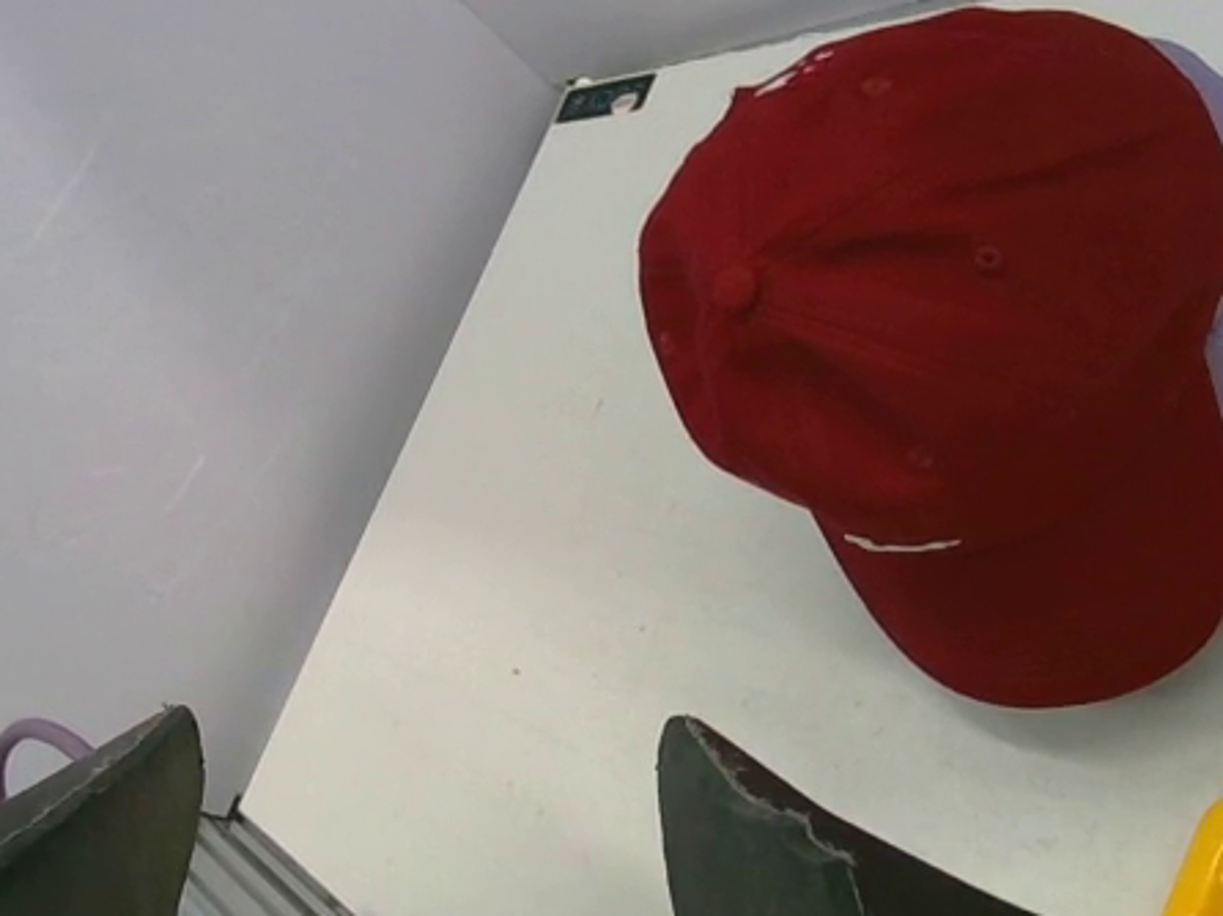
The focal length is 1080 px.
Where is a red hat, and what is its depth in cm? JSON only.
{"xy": [950, 267], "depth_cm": 32.0}
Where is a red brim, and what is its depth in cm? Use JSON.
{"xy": [1079, 615], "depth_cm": 40.0}
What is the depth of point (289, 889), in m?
0.84
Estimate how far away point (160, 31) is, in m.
0.79
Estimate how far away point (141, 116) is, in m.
0.80
